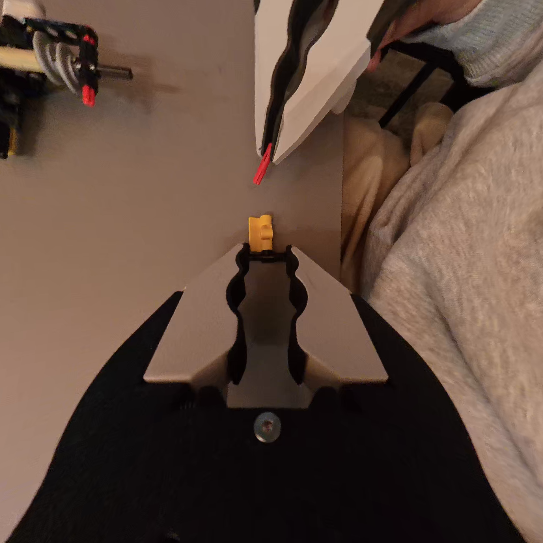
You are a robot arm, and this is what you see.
Prompt: closest to cam between the spot at [404, 205] and the spot at [63, 182]?
Response: The spot at [63, 182].

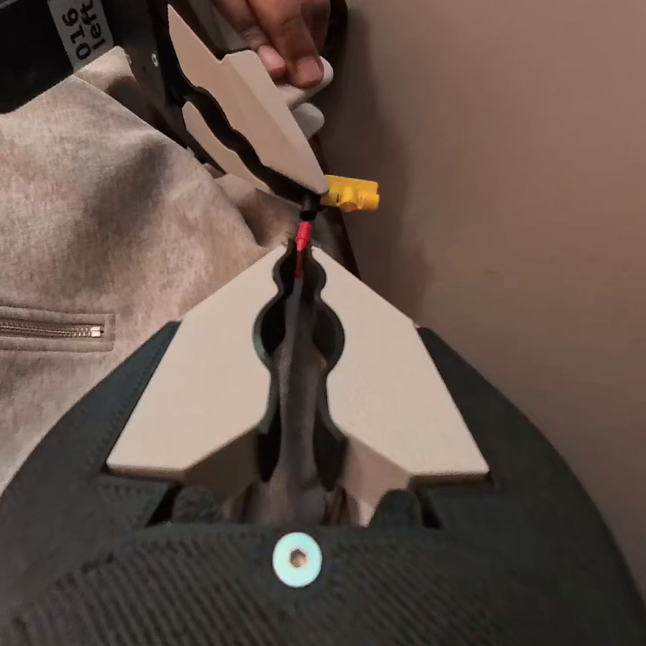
Prompt: closest to cam between the spot at [94, 368] and the spot at [255, 433]?
Response: The spot at [255, 433].

